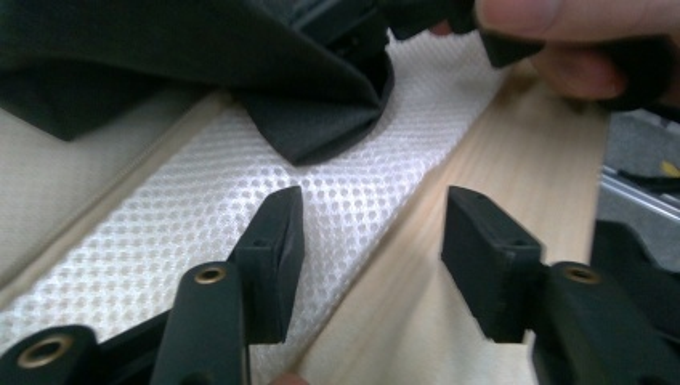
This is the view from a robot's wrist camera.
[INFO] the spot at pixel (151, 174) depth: 136 mm
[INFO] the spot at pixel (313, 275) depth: 109 mm
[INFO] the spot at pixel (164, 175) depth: 134 mm
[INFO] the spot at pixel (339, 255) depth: 118 mm
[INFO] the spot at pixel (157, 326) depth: 65 mm
